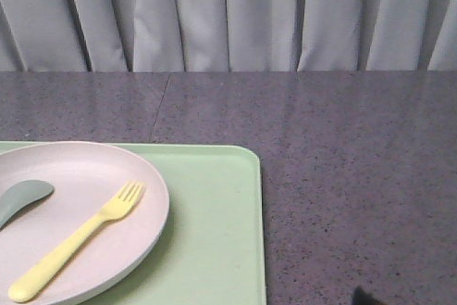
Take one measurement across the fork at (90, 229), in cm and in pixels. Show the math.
Real span ≈ 16.1 cm
Endpoints: (12, 300), (142, 184)
Span in pixels = sqrt((142 - 12)^2 + (300 - 184)^2) = 174 px
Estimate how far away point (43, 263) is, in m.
0.378
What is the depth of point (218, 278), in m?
0.368
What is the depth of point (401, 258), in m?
0.382
